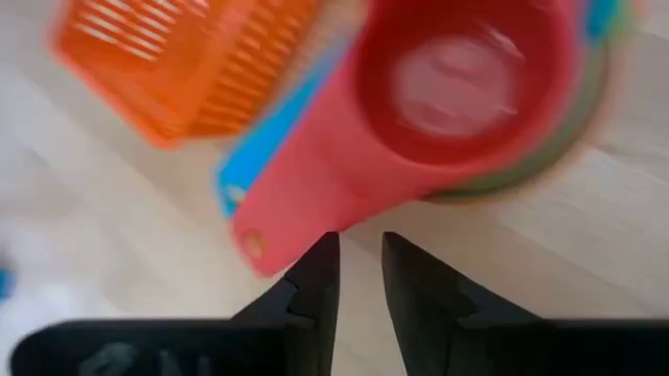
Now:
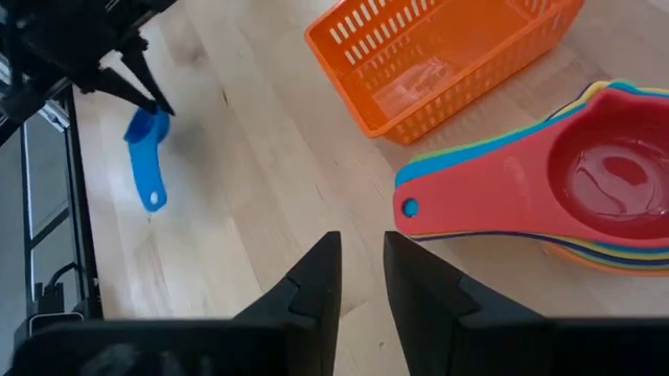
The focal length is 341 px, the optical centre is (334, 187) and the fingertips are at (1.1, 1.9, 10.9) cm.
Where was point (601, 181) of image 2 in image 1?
[438, 95]
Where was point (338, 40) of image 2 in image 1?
[107, 39]
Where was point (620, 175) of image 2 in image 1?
[456, 75]
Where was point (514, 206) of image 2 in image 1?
[345, 184]
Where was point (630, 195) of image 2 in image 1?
[473, 99]
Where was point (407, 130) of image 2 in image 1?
[221, 116]
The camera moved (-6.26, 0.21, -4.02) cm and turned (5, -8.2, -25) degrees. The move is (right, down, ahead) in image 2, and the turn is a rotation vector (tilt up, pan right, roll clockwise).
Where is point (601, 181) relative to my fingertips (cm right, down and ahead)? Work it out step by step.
Match in image 1: (438, 95)
Lens distortion: small
Without the rotation = (438, 95) rotated by (-5, 8.2, 25) degrees = (516, 186)
Disparity in x = 516 - 601 = -85 px
Pixels from centre = 516 - 334 = 182 px
Depth = (focal length * move right - pixels from centre * move ahead) / disparity = (341 * (-6.26) - 182 * (-4.02)) / (-85) = (-2134.66 - (-731.64)) / (-85) = -1403.02 / (-85) = 16.5 cm
Right of the camera ≈ 13.1 cm
Down from the camera ≈ -0.3 cm
From the fingertips = (right, down, depth) - fingertips = (13.1, -0.3, 16.5) - (1.1, 1.9, 10.9) = (12.0, -2.2, 5.6) cm
Between the fingers? no
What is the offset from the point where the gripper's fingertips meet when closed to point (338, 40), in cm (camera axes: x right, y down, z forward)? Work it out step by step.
Match in image 1: (107, 39)
Lens distortion: small
Without the rotation = (107, 39) rotated by (-5, 8.2, 25) degrees = (245, 18)
Disparity in x = 245 - 338 = -93 px
Pixels from centre = 245 - 334 = -89 px
Depth = (focal length * move right - pixels from centre * move ahead) / disparity = (341 * (-6.26) - (-89) * (-4.02)) / (-93) = (-2134.66 - 357.78) / (-93) = -2492.44 / (-93) = 26.8 cm
Right of the camera = (x - centre x) * depth / focal length = (338 - 334) * 26.8 / 341 = 0.3 cm
Down from the camera = (y - centre y) * depth / focal length = (40 - 187) * 26.8 / 341 = -11.6 cm
From the fingertips = (right, down, depth) - fingertips = (0.3, -11.6, 26.8) - (1.1, 1.9, 10.9) = (-0.8, -13.5, 15.9) cm
Between the fingers? no
